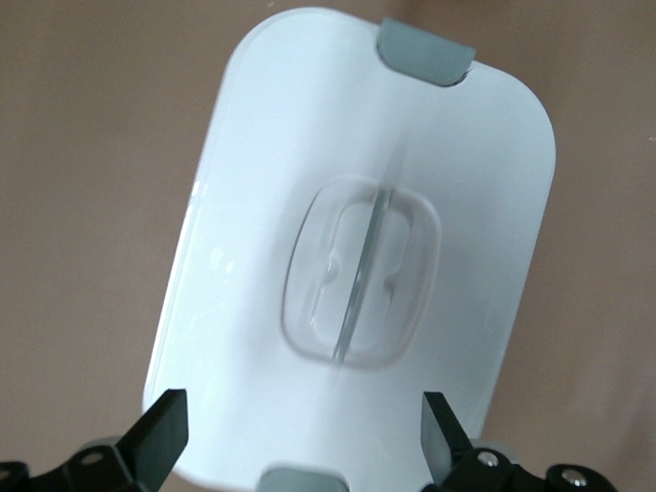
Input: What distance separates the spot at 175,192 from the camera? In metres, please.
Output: 0.377 metres
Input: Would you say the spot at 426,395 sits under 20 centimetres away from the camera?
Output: yes
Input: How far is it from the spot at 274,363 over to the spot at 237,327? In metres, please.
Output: 0.036 metres
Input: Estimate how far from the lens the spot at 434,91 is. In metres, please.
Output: 0.275 metres
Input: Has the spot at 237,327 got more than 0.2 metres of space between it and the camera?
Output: yes
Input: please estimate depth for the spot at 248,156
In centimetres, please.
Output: 26.2 centimetres
